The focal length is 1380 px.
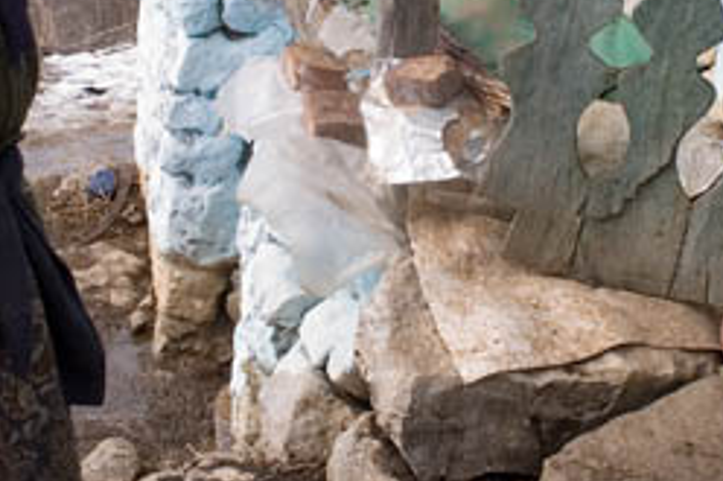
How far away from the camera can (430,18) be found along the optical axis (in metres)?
3.54

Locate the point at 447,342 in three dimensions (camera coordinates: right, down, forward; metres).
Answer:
(0.18, 0.22, 2.98)

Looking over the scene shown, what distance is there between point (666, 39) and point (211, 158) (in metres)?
3.43

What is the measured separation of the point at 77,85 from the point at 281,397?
757 centimetres

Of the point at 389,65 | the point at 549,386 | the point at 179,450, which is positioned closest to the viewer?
the point at 549,386

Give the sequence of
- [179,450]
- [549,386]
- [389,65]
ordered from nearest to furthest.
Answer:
1. [549,386]
2. [389,65]
3. [179,450]

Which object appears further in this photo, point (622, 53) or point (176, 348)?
point (176, 348)

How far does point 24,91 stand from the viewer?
5.75 ft

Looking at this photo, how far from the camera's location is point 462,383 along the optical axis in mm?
2873

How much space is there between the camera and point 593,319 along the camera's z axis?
3.01 meters

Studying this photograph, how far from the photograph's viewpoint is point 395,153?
3.26 meters

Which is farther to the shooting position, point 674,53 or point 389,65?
point 389,65

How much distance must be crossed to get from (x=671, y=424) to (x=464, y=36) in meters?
1.63

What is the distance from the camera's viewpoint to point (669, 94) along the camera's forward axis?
2944mm

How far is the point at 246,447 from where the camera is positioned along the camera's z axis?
4.48 metres

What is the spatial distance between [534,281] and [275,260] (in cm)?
168

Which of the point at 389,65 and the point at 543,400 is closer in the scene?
the point at 543,400

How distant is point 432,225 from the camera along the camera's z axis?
323cm

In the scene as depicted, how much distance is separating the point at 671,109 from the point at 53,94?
8.19 metres

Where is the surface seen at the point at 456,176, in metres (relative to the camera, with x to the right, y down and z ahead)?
(0.22, -0.15, 3.18)

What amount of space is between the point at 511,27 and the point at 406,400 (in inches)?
63.8

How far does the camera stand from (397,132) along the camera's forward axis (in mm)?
3292

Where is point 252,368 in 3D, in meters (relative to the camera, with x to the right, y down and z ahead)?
(-0.37, 0.44, 4.77)
